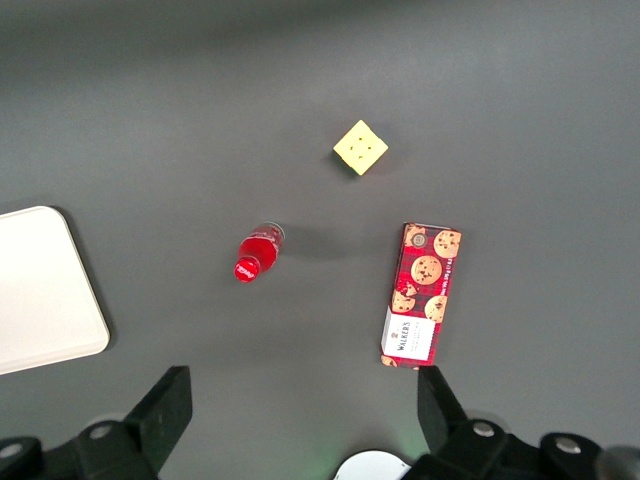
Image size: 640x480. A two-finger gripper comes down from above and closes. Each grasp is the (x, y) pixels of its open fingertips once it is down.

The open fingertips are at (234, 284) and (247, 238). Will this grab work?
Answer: Yes

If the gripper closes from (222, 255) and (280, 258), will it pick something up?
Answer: Yes

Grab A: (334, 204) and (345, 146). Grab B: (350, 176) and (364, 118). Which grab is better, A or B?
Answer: B

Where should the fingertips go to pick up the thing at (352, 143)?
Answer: [[340, 130], [376, 167]]

